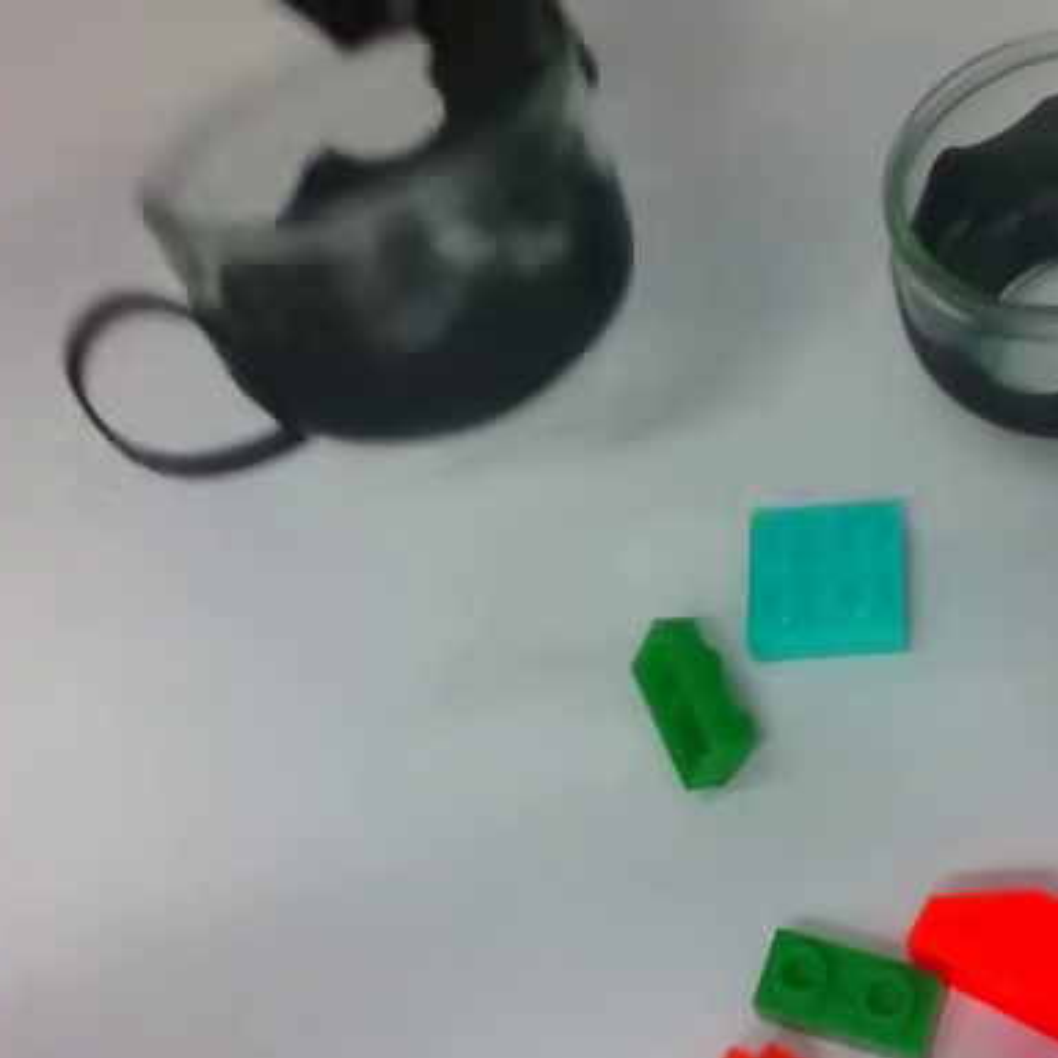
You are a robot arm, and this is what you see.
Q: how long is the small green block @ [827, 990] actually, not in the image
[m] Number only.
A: 0.03
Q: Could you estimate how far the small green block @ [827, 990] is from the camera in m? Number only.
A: 0.30
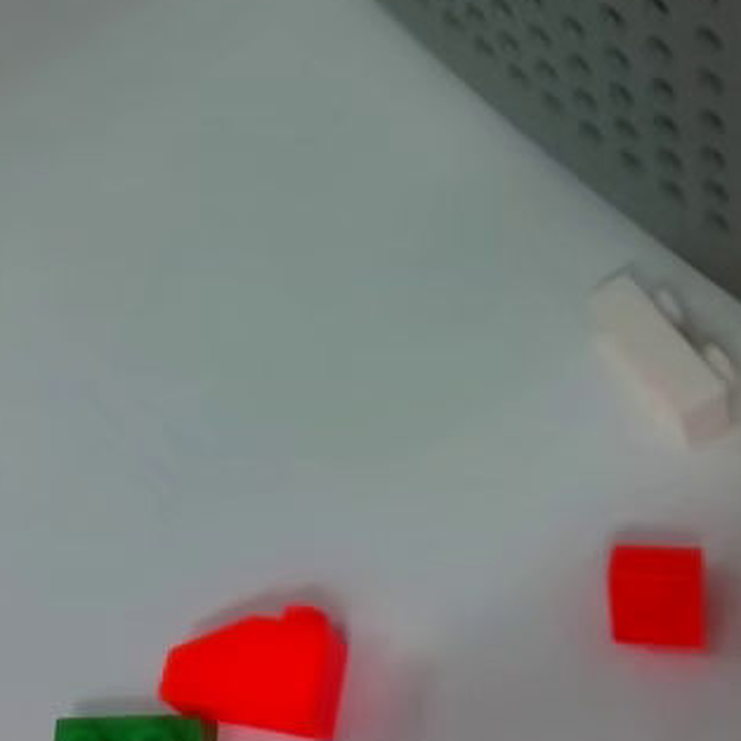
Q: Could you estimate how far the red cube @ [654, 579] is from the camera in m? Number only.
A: 0.26
